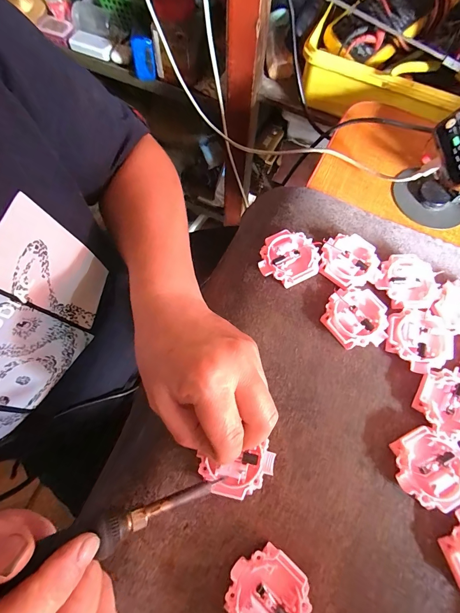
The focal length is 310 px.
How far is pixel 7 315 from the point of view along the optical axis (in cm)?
22.4

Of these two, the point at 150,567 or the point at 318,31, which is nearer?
the point at 150,567

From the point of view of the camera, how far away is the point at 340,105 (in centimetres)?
44.8

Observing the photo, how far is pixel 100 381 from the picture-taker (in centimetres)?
34.3

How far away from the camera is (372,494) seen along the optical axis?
0.230 metres

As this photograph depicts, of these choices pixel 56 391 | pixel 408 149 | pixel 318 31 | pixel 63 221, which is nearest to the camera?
pixel 63 221

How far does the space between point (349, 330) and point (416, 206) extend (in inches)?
7.13

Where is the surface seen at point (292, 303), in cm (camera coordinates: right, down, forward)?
(5.7, -0.3, 28.2)

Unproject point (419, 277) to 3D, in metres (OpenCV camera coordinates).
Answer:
(0.175, -0.027, 0.285)

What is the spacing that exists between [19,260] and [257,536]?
0.848ft

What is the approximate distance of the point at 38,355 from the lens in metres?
0.260

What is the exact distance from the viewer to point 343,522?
0.734 ft

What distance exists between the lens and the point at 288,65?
46.3cm

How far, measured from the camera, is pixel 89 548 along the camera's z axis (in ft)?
0.503

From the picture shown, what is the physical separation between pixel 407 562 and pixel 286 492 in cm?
9.3

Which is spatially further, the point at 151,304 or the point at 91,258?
the point at 91,258

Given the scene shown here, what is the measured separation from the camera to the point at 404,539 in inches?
8.69

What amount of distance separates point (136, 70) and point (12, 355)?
62.6 centimetres

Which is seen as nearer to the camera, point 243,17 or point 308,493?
point 308,493

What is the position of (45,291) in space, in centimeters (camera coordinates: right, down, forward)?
(-14.6, -1.2, 24.5)

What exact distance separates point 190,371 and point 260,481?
0.341ft

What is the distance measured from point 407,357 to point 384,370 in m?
0.021

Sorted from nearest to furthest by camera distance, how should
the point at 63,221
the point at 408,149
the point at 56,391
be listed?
the point at 63,221, the point at 56,391, the point at 408,149
